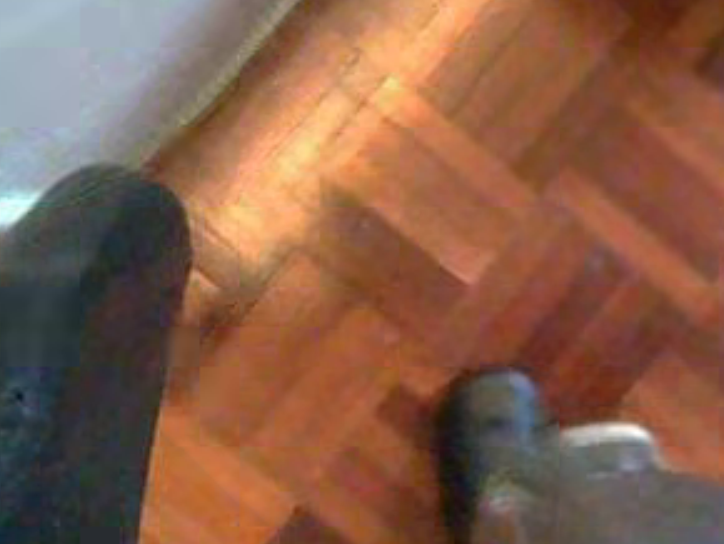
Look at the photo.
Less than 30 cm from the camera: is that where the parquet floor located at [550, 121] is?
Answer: No
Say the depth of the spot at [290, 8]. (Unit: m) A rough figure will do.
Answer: Depth: 0.62 m.
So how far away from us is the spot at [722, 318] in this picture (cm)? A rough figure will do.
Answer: Close to 64 cm.
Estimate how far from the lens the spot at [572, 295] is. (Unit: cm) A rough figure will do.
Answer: 64 cm from the camera.
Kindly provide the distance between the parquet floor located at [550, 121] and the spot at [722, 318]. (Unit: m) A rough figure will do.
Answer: approx 0.17 m
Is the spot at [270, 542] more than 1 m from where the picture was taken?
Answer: No
